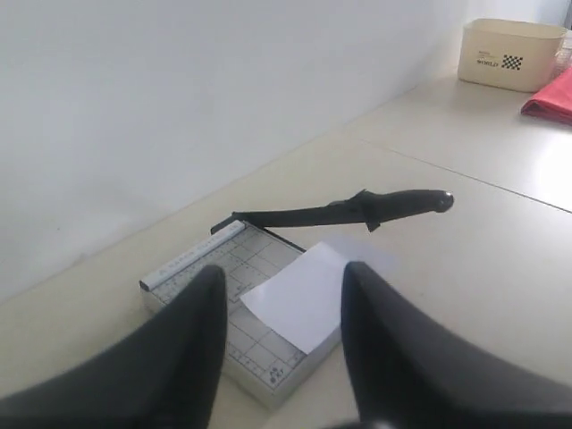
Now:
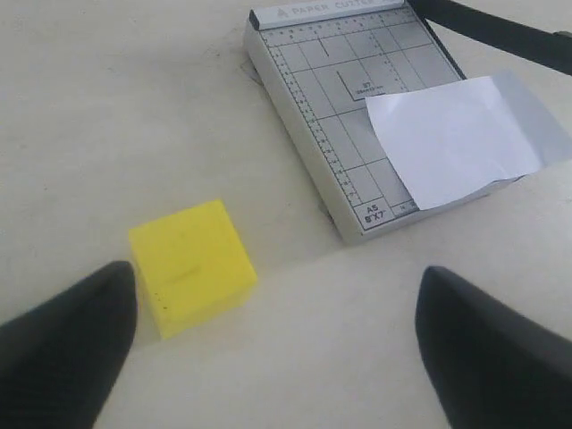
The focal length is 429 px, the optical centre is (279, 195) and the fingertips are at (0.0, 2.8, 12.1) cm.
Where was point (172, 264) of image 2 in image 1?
out of view
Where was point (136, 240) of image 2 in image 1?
out of view
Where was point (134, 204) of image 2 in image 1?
out of view
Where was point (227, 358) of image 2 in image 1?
out of view
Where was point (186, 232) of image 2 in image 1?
out of view
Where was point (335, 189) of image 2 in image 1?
[241, 370]
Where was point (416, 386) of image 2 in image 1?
out of view
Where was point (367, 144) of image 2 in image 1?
[254, 327]
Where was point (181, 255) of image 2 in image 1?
out of view
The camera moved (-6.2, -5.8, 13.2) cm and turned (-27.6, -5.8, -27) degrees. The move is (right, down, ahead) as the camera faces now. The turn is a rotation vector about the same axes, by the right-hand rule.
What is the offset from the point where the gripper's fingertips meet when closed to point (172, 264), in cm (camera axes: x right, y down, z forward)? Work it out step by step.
Same point in image 1: out of view, so can't triangulate
Depth: about 25.6 cm
Right of the camera = (x - centre x) * depth / focal length = (172 - 279) * 25.6 / 429 = -6.4 cm
Down from the camera = (y - centre y) * depth / focal length = (264 - 195) * 25.6 / 429 = 4.1 cm
Offset = (right, down, depth) - fingertips = (-6.4, 4.1, 25.6) - (0.0, 2.8, 12.1) = (-6.4, 1.3, 13.5) cm
Between the fingers? no
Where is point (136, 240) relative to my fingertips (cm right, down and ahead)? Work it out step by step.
Same point in image 1: out of view, so can't triangulate
Depth: about 25.8 cm
Right of the camera = (x - centre x) * depth / focal length = (136 - 279) * 25.8 / 429 = -8.6 cm
Down from the camera = (y - centre y) * depth / focal length = (240 - 195) * 25.8 / 429 = 2.7 cm
Offset = (right, down, depth) - fingertips = (-8.6, 2.7, 25.8) - (0.0, 2.8, 12.1) = (-8.6, -0.1, 13.7) cm
Between the fingers? no
